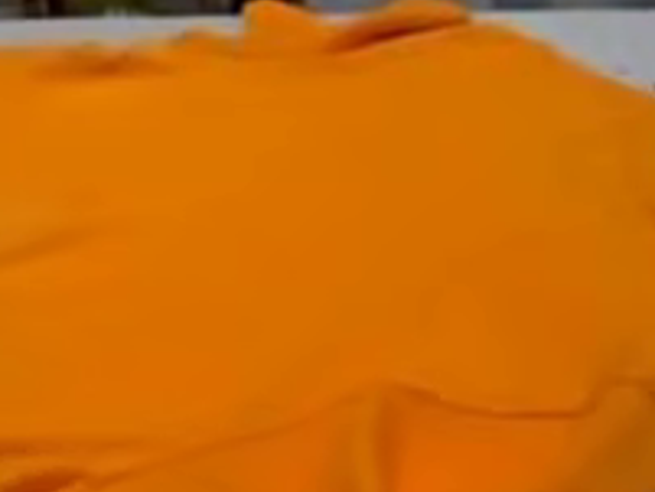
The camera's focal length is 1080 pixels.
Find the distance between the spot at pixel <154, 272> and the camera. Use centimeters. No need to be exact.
39 centimeters

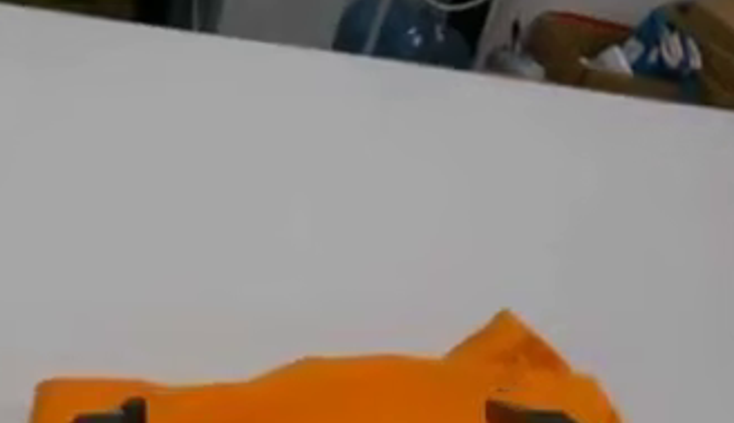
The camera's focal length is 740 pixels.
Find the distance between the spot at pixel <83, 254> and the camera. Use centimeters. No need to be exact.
36 centimeters

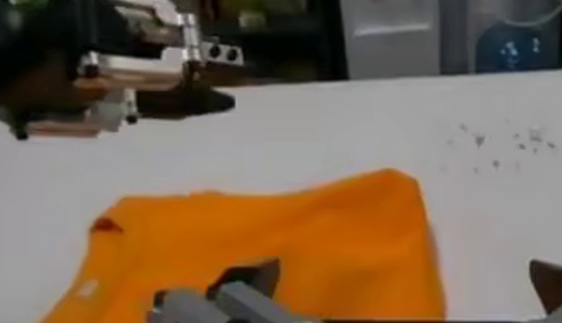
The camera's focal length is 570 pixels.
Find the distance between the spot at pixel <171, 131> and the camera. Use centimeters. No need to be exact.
59 centimeters

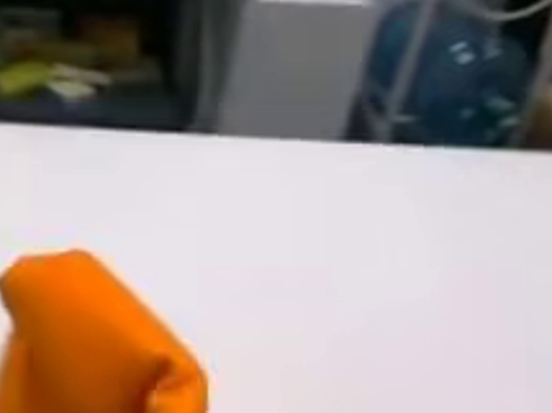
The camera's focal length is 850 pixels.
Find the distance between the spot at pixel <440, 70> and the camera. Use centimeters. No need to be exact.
195 centimeters

